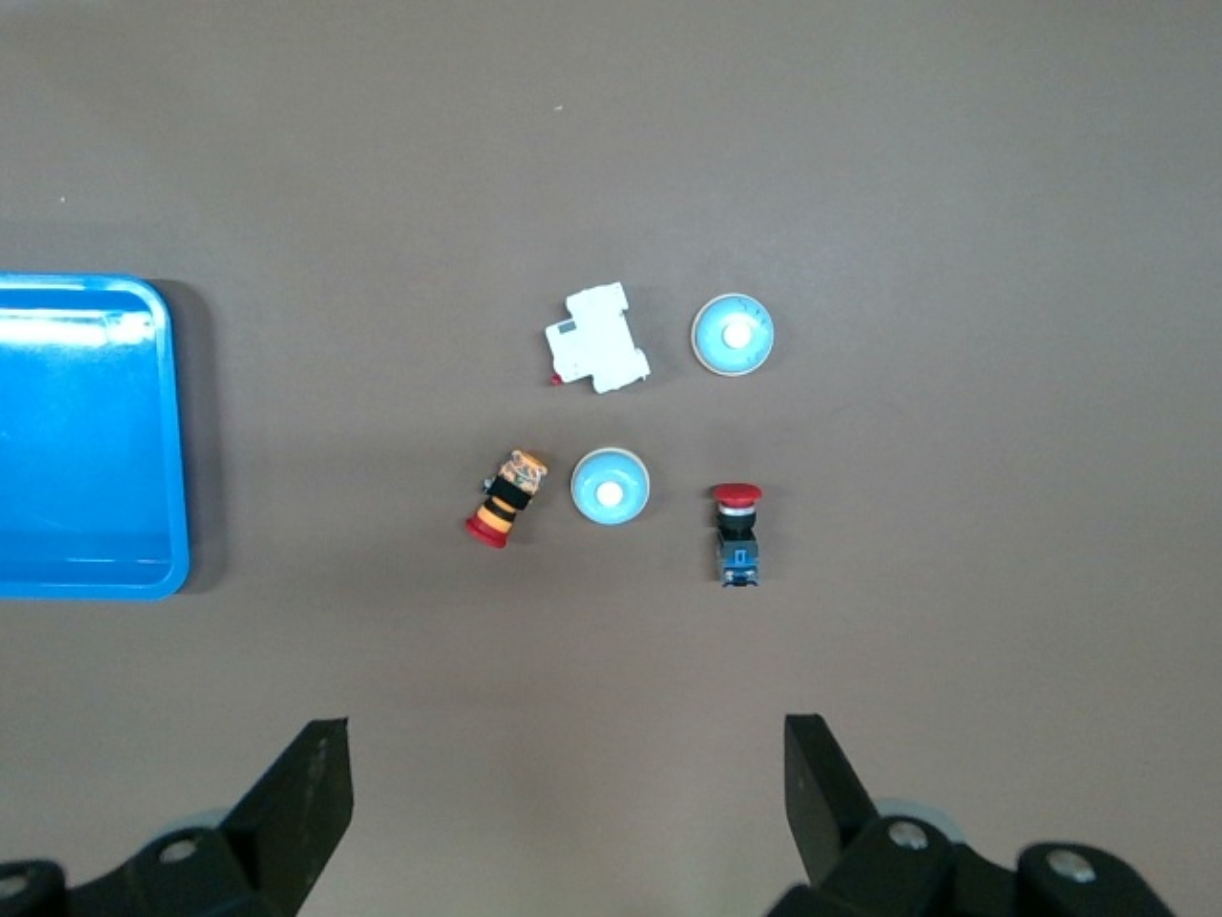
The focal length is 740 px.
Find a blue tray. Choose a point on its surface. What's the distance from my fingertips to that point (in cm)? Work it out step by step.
Where the fingertips would meet: at (566, 730), depth: about 16.4 cm
Blue tray: at (90, 447), depth: about 61.7 cm
Ahead = object depth - fingertip depth = 61.7 - 16.4 = 45.3 cm
Right of the fingertips: about -43.1 cm
Down from the fingertips: about -7.1 cm
Distance = sqrt(ahead^2 + right^2 + down^2) = sqrt(45.3^2 + (-43.1)^2 + (-7.1)^2) = 62.9 cm
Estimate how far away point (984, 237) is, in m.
0.57
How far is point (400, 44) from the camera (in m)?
0.56
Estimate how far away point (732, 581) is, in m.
0.59
